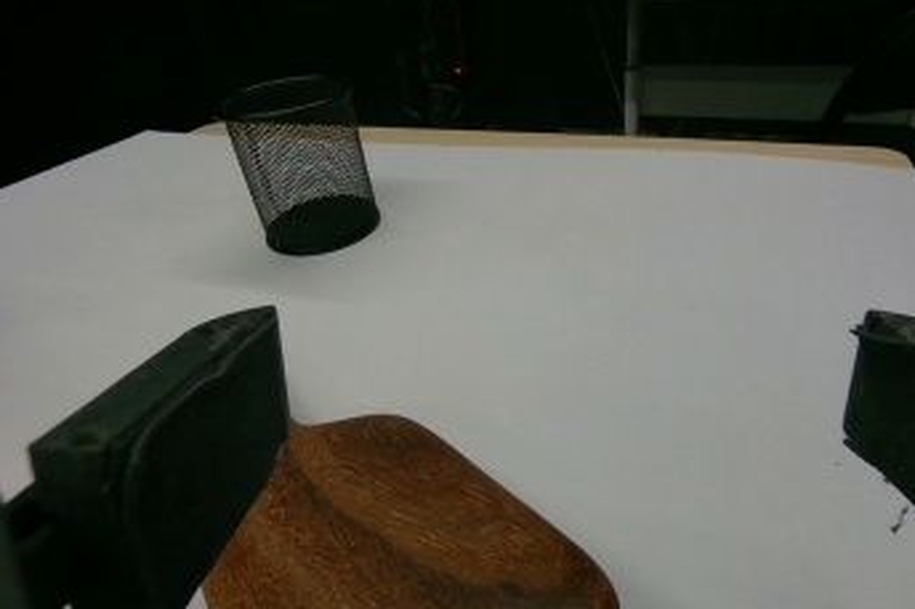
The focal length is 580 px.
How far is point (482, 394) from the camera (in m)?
0.264
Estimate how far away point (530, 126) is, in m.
2.066
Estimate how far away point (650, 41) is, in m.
1.706
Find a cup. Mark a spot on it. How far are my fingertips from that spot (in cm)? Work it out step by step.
Where the fingertips would meet: at (558, 322), depth ≈ 11.2 cm
Cup: at (288, 118), depth ≈ 34.0 cm
Ahead = object depth - fingertip depth = 34.0 - 11.2 = 22.8 cm
Right of the fingertips ≈ -14.1 cm
Down from the fingertips ≈ -10.7 cm
Distance = √(ahead² + right² + down²) = √(22.8² + (-14.1)² + (-10.7)²) = 28.9 cm
